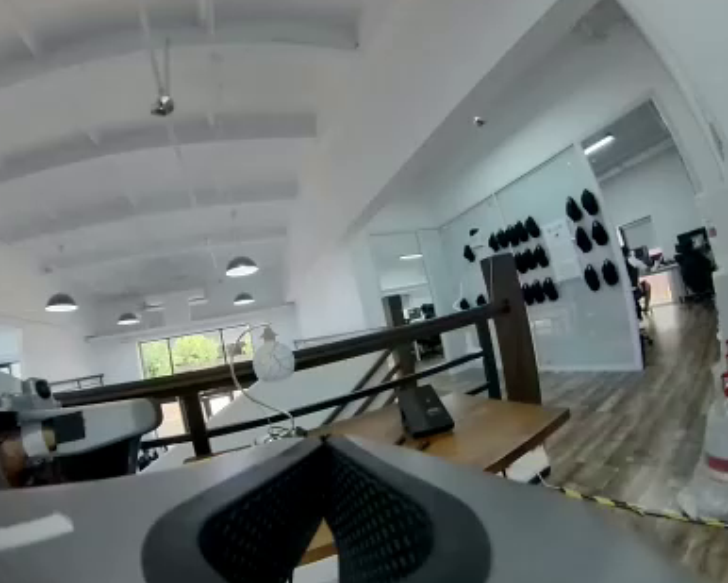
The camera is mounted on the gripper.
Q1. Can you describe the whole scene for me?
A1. This is a bright indoor office space with a white ceiling, hanging dome lamps and a dark railing. A small wooden table with a black device on it stands just ahead, and to the right a glass partition with rows of dark objects on it stands over a wood-look floor. The gripper's dark, textured fingers are at the bottom of the view.

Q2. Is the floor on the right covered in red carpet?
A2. No, the floor there has a wood-plank look.

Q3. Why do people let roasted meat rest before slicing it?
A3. Resting helps the meat hold on to its juices, so less runs out when it is cut.

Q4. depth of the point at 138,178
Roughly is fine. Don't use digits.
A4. Three hundred fifteen centimetres

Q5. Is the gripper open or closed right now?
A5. The gripper looks closed, with its two fingertips meeting and nothing visible between them.

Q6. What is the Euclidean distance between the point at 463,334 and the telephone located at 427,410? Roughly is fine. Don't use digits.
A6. Three hundred eighty-seven centimetres

